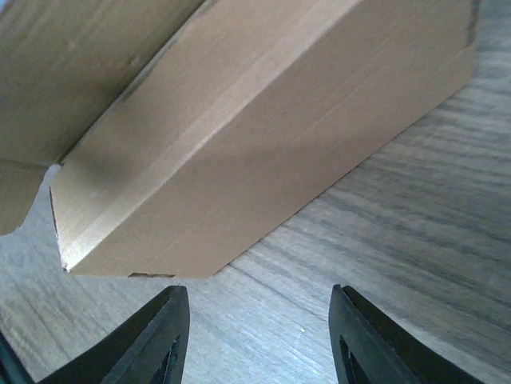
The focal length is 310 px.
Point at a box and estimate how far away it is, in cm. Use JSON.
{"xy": [272, 95], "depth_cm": 9.8}
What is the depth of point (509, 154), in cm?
13.8
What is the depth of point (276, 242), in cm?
18.5
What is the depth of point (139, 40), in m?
0.117
